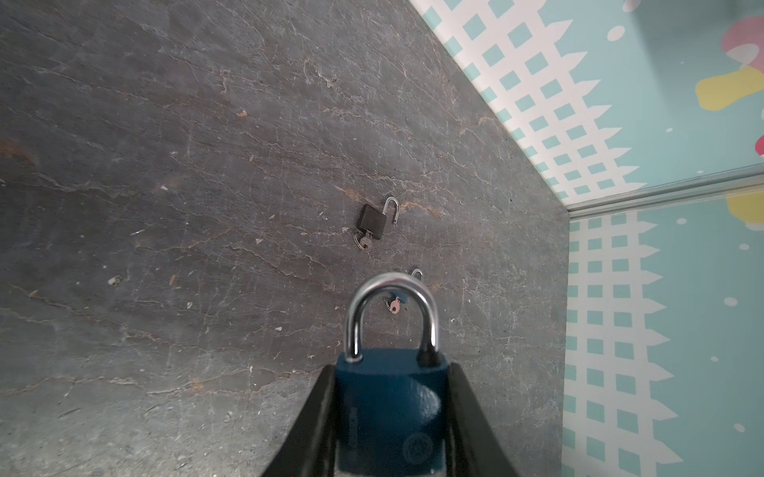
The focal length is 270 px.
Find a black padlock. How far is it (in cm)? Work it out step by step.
Position in the image: (372, 219)
Edge pixels: (362, 208), (384, 229)
Apparent span = √((384 - 362)² + (229 - 208)²) = 30 px
Actual span ≈ 3.5 cm
Distance from the camera = focal length × actual span / apparent span = 270 × 3.5 / 30 = 31.5 cm
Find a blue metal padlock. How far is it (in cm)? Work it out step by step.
Position in the image: (391, 383)
Edge pixels: (336, 374), (447, 374)
Apparent span = 447 - 336 = 111 px
Actual span ≈ 3.5 cm
Distance from the camera = focal length × actual span / apparent span = 270 × 3.5 / 111 = 8.5 cm
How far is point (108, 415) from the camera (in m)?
0.172
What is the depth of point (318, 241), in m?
0.276
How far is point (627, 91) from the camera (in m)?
0.479
